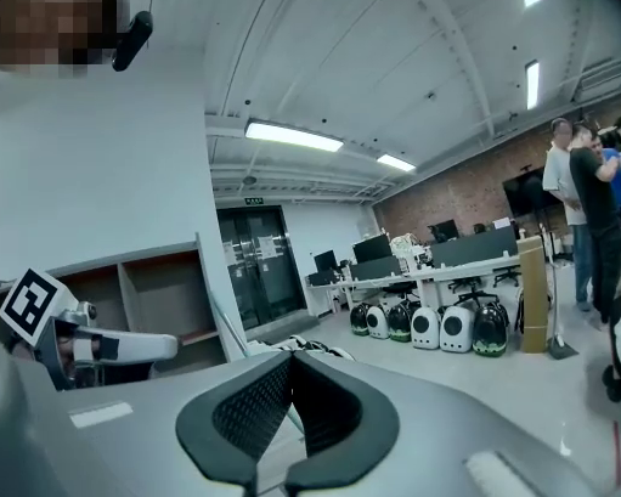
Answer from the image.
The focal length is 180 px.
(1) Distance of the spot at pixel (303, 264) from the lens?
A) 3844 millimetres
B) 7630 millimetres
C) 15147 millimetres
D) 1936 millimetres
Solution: A
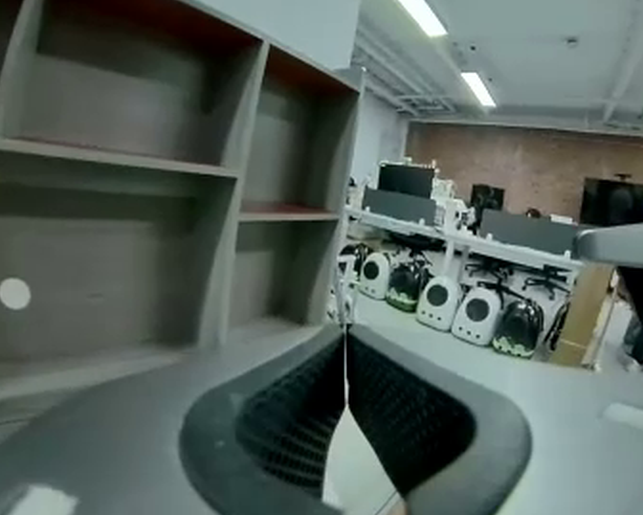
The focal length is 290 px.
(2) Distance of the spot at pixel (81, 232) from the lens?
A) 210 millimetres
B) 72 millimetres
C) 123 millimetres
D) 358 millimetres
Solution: D
